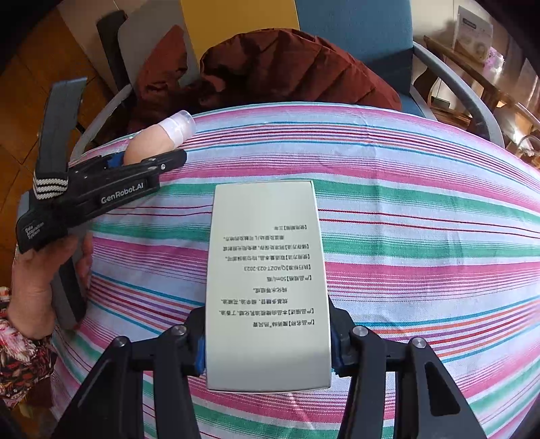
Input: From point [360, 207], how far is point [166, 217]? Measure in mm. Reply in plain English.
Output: Measured in 3D, the distance from point [360, 207] to point [166, 217] is 158 millimeters.
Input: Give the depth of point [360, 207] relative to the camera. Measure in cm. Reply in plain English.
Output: In camera coordinates, point [360, 207] has a depth of 13.8 centimeters.
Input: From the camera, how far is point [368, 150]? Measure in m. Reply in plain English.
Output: Measured from the camera, point [368, 150] is 0.157 meters away.
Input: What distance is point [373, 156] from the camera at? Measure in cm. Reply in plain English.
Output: From the viewpoint of this photo, point [373, 156] is 15.4 centimeters away.
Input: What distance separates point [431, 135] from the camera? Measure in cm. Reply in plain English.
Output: In this image, the depth of point [431, 135] is roughly 15.3 centimeters.
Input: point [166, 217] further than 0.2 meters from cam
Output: no
